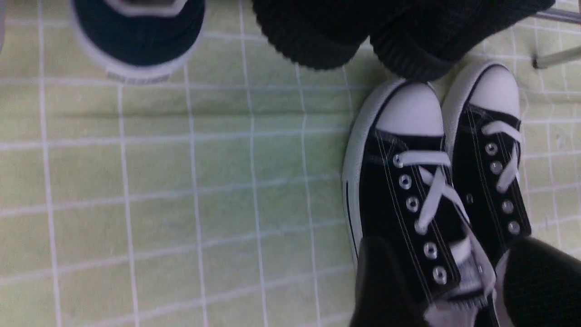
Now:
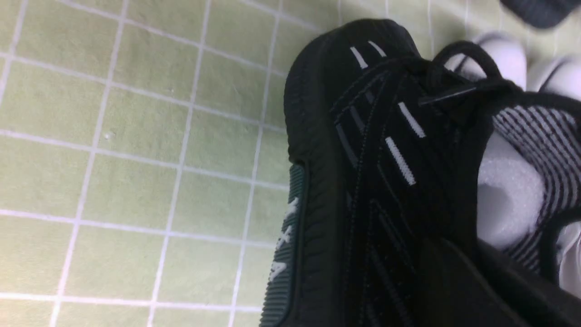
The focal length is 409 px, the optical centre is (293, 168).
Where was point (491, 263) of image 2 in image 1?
on the gripper
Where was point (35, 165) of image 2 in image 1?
out of view
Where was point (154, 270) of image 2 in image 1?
out of view
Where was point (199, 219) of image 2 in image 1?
out of view
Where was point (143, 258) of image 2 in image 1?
out of view
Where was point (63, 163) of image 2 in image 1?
out of view
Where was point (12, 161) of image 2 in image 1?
out of view
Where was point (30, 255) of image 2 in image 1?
out of view
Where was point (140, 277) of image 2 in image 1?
out of view
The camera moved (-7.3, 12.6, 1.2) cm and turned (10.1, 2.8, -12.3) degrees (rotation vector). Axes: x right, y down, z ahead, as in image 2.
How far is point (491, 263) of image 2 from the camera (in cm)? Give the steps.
Match in image 1: it moves with the camera, so can't triangulate
Depth by eye ~ 9.8 cm
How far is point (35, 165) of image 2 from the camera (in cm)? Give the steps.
Match in image 1: out of view, so can't triangulate
Depth by eye ~ 23.2 cm
